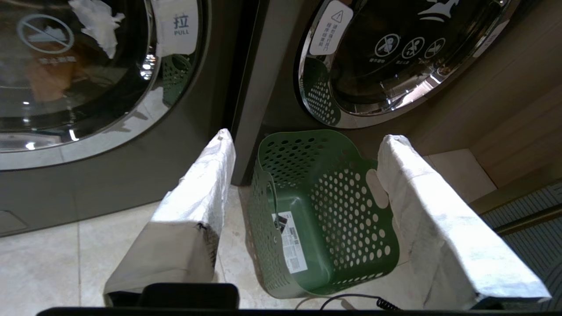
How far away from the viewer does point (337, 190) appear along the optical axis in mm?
823

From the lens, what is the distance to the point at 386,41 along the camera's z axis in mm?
558

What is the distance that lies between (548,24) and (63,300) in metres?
1.353

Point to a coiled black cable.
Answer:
[382,302]

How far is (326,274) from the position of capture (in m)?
0.852

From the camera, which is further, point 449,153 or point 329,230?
point 449,153

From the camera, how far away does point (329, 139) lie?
771mm

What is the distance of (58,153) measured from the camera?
0.502 metres

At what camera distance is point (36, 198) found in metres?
0.563

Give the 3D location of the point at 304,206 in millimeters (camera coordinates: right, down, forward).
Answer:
(75, 152, 950)

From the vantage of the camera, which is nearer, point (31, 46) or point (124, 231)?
point (31, 46)

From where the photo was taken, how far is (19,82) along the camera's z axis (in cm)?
38.5

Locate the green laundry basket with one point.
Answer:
[346,206]

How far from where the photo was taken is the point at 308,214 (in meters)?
0.936

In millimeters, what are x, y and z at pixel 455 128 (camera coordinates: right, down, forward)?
(669, -122, 1096)

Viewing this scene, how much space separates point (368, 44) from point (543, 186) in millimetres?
547

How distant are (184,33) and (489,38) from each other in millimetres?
693

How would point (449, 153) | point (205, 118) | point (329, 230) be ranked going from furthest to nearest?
point (449, 153) > point (329, 230) > point (205, 118)
